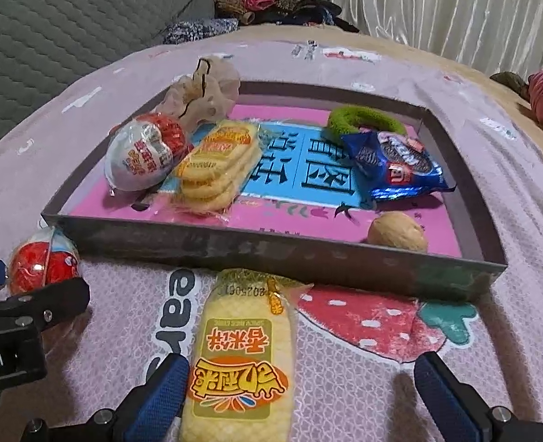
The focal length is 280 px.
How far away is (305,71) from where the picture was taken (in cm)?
39.9

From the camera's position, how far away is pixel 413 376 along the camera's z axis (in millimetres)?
102

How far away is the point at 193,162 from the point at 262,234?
8.0cm

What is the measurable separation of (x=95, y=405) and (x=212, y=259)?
0.323 ft

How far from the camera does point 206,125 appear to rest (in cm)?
26.5

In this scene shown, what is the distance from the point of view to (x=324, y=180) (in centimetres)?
20.6

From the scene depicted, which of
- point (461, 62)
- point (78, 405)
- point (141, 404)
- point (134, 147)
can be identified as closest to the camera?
point (141, 404)

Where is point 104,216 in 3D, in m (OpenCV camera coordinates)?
(-0.125, -0.009, 0.186)

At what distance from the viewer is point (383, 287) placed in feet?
0.45

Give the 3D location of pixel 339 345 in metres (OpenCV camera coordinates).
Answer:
(0.031, 0.057, 0.118)

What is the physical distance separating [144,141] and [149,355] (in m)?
0.14

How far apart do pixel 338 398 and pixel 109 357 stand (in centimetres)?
11.2

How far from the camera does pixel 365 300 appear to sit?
0.14m

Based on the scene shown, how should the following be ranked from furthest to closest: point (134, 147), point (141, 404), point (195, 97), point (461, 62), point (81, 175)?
point (461, 62) → point (195, 97) → point (81, 175) → point (134, 147) → point (141, 404)

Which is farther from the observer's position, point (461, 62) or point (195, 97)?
point (461, 62)

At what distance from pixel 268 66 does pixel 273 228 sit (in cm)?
36.2

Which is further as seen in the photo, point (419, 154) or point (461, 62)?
point (461, 62)

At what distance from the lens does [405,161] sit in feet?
0.60

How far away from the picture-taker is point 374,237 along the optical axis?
13.9cm

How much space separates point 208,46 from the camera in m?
0.61

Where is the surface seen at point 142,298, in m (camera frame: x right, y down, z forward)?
(-0.073, 0.040, 0.142)

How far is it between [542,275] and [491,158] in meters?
0.17

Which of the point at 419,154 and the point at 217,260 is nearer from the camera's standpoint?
the point at 217,260
